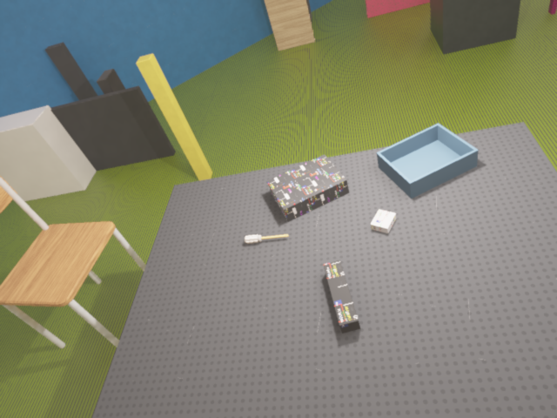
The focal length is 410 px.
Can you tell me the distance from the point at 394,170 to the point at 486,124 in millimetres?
1446

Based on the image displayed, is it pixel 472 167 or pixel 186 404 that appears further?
pixel 472 167

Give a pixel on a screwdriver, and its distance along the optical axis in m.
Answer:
(259,238), 1.232 m

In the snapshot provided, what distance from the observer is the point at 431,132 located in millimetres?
1319

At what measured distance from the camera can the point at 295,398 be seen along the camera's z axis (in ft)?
2.92

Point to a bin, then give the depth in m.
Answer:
(426, 158), 1.300 m

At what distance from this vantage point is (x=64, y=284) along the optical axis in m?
1.67

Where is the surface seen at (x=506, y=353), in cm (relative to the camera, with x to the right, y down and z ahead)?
(46.7, 29.8, 83.7)

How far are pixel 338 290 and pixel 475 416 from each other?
377 mm

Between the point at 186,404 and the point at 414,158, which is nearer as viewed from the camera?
the point at 186,404

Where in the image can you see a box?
(341, 297)

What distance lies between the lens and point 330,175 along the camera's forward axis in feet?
4.22

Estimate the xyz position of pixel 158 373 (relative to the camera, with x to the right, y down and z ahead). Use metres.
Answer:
(-0.301, 0.413, 1.025)

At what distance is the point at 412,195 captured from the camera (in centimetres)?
119.7

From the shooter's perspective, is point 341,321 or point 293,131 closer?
point 341,321

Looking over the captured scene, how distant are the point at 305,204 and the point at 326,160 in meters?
0.19

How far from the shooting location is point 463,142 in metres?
1.22

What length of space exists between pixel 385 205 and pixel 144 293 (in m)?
0.77

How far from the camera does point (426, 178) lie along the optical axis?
1174 millimetres

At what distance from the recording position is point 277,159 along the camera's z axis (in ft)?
8.69
